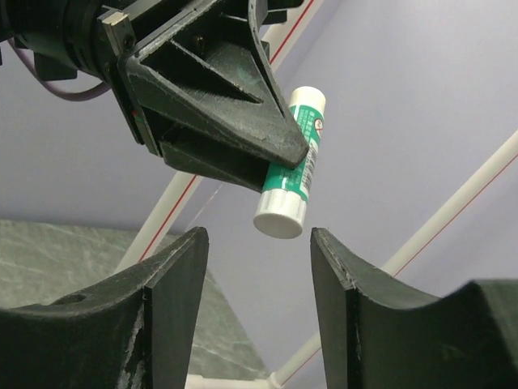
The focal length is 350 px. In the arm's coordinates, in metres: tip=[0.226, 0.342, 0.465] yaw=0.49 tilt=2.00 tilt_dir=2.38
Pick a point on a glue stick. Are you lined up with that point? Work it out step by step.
Glue stick: pixel (282, 208)
Where the gripper would land, going straight down: (259, 236)
Gap right in the picture ≈ -0.002 m
Gap up in the picture ≈ -0.012 m, ignoring height (the point only appears above the landing spot because of the viewpoint)
Picture right, in the arm's axes = (cos(yaw), sin(yaw)) = (cos(0.49), sin(0.49)) = (0.882, 0.471)
Picture up, in the arm's axes = (-sin(yaw), cos(yaw)) = (-0.471, 0.882)
Move = gap right * picture right + gap up * picture up = -0.002 * (0.882, 0.471) + (-0.012) * (-0.471, 0.882) = (0.004, -0.012) m
New position = tip + move = (0.226, 0.342) + (0.004, -0.012) = (0.230, 0.330) m
Distance to move = sqrt(0.004^2 + (-0.012)^2) = 0.013 m
Lined up (within 0.02 m)? 0.013 < 0.02, so yes
